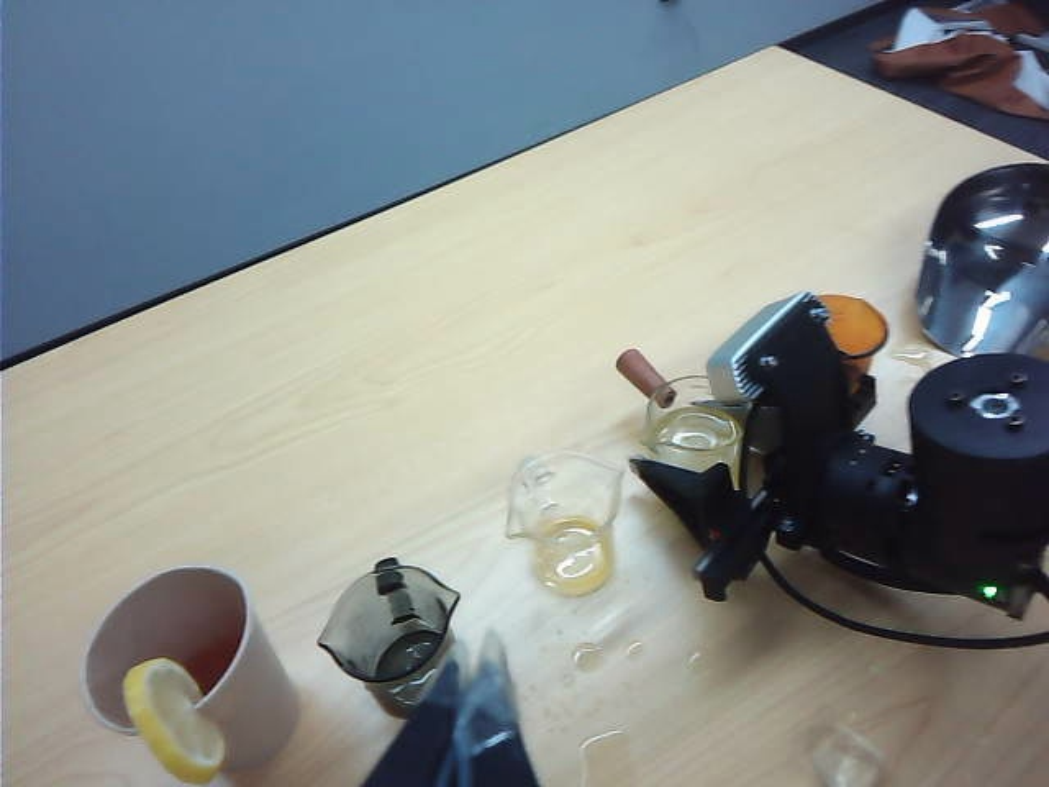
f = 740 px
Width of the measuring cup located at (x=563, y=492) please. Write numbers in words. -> Six centimetres
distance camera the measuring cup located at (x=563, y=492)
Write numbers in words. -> Forty-seven centimetres
